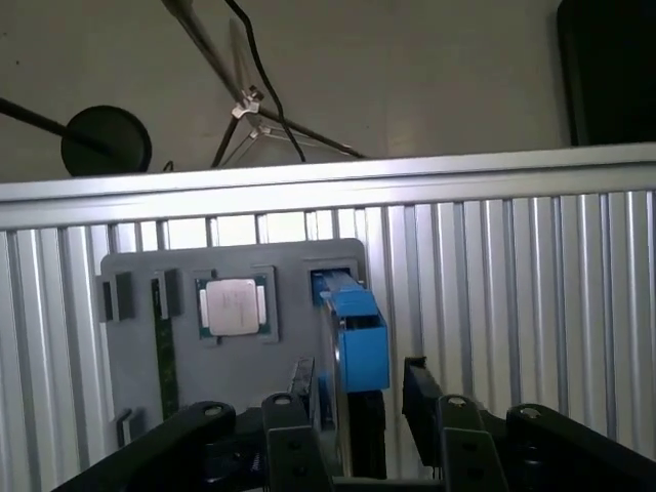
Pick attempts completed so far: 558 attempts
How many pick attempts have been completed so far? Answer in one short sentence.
So far, 558 attempts have been completed.
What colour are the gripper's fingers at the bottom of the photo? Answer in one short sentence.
The gripper's fingers are black.
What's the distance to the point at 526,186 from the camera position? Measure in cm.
Depth: 33.5 cm.
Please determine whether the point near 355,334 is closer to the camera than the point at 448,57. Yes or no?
yes
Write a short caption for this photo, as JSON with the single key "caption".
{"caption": "A robot gripper reaching over a holder of computer parts on a ridged metal table"}
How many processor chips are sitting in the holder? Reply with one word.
One
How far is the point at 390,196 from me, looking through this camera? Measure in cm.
Around 33.0 cm.
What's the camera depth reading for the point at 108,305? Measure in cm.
It's 29.7 cm away.
